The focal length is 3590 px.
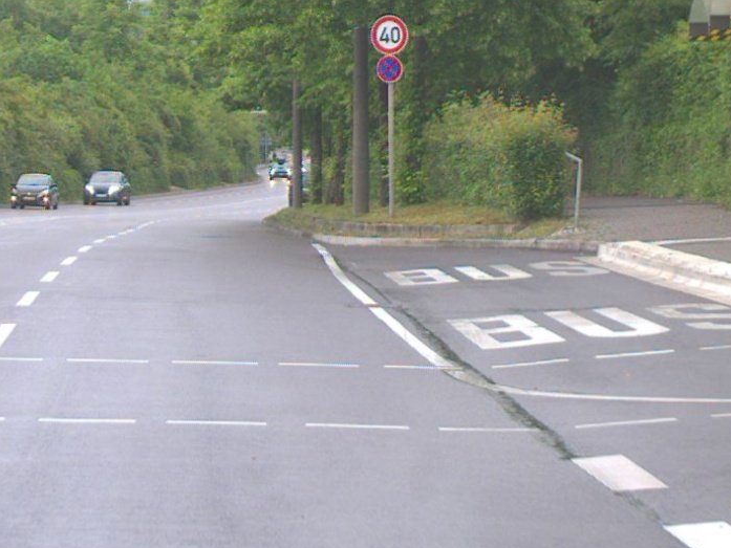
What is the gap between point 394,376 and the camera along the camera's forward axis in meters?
22.6

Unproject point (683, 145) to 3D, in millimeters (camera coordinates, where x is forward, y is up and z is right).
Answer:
(58590, 2073, 5152)

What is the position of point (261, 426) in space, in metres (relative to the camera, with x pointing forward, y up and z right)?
(18.77, -0.79, -0.54)

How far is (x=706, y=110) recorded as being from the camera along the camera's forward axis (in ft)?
190

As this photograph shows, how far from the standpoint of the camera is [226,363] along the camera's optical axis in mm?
23894

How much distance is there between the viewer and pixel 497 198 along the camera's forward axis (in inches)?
2143

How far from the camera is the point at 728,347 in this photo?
24.3 meters

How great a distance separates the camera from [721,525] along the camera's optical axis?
14548 mm

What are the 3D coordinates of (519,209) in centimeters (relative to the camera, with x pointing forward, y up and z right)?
(5030, 90, 214)

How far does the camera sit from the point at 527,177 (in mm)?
49797

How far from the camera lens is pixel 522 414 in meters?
20.0

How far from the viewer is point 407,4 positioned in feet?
190
